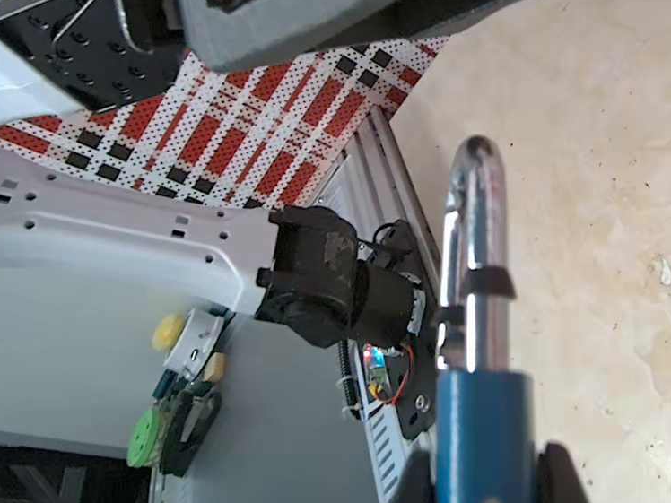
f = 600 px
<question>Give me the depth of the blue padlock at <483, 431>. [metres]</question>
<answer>Close to 0.077 m.</answer>
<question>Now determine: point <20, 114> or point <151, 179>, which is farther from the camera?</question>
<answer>Looks like point <151, 179>.</answer>
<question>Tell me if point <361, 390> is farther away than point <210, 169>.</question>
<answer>nope</answer>
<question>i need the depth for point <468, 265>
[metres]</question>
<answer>0.084 m from the camera.</answer>
